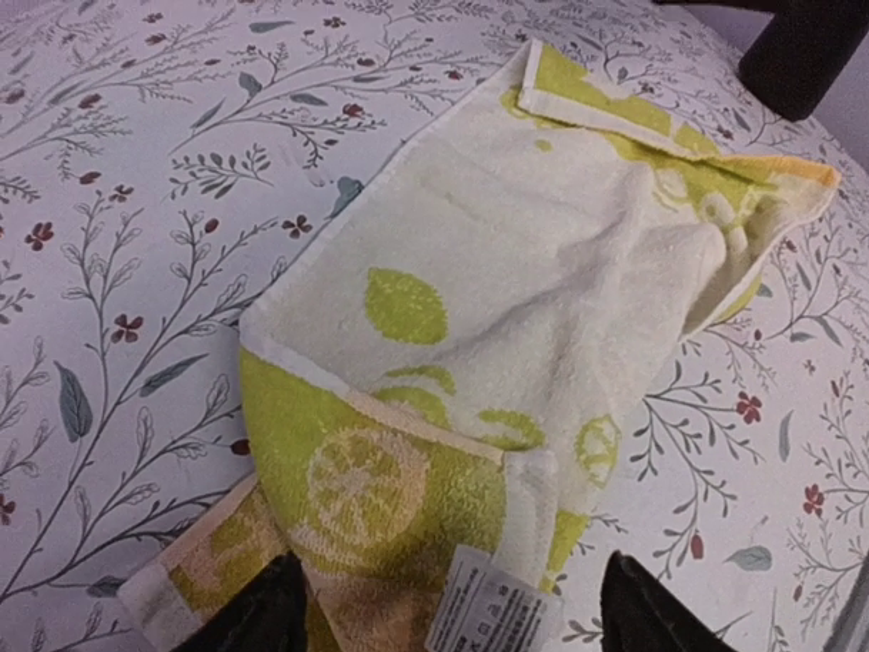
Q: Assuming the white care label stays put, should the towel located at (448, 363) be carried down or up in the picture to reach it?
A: Down
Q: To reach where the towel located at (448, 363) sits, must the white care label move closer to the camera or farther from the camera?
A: Farther
